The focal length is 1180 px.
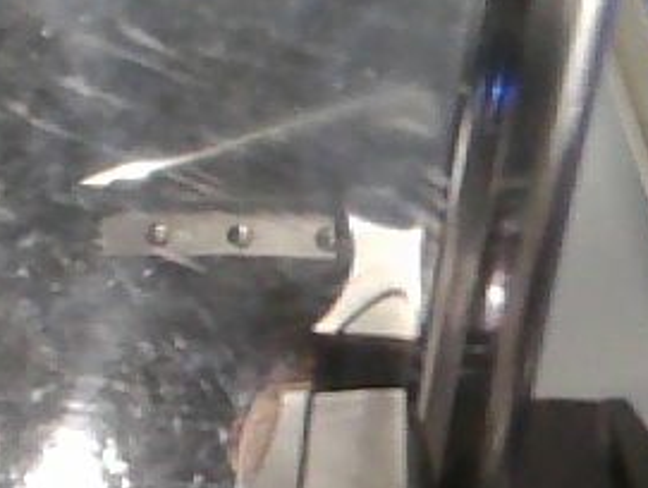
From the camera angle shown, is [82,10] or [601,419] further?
[82,10]

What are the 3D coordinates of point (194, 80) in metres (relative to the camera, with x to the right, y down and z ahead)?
(-0.018, -0.023, 0.168)

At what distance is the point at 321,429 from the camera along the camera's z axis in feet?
0.373

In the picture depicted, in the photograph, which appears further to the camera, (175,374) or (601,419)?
(175,374)

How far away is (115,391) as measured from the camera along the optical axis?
17.2cm

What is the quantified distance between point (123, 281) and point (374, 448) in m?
0.071

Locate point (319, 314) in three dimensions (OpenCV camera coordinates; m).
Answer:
(-0.001, 0.009, 0.159)

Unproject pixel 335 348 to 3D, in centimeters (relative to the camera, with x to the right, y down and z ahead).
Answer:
(0.2, 1.3, 15.3)

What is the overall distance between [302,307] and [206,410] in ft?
0.072

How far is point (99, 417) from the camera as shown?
172mm

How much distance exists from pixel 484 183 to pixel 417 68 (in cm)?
3.4

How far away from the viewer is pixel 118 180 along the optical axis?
170mm

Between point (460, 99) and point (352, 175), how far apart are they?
2.0cm

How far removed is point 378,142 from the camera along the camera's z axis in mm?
159

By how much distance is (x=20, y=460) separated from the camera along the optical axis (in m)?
0.171

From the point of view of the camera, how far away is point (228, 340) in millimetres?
170

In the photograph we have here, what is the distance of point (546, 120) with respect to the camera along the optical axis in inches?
4.74

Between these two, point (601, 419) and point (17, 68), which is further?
point (17, 68)

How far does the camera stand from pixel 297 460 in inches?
4.30

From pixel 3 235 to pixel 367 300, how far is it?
56mm

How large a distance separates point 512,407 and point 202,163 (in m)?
0.069
